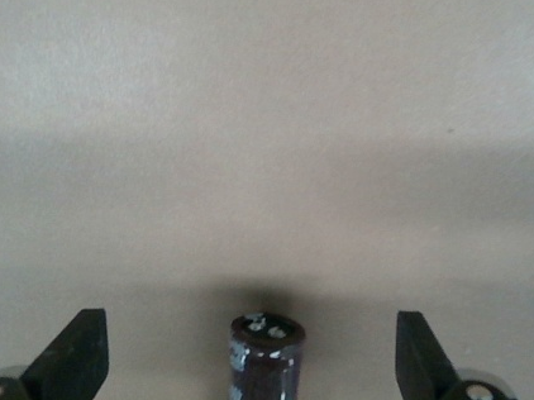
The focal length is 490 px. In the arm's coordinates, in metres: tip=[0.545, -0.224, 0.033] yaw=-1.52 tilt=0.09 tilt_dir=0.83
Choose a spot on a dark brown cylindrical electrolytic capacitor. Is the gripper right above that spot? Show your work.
Dark brown cylindrical electrolytic capacitor: pixel (266, 339)
Where the gripper would land: (264, 298)
Offset right in the image ≈ 0.003 m
Offset up in the image ≈ -0.007 m
Image right, in the arm's axes = (cos(yaw), sin(yaw)) = (cos(-1.52), sin(-1.52)) = (0.051, -0.999)
Image up, in the arm's axes = (-sin(yaw), cos(yaw)) = (0.999, 0.051)
Move = offset right × image right + offset up × image up = 0.003 × (0.051, -0.999) + (-0.007) × (0.999, 0.051) = (-0.007, -0.003) m
Goal = tip + move = (0.545, -0.224) + (-0.007, -0.003) = (0.538, -0.227) m
Length of the move = √((-0.007)² + (-0.003)²) = 0.008 m
Lined up (within 0.02 m)? 0.008 < 0.02, so yes
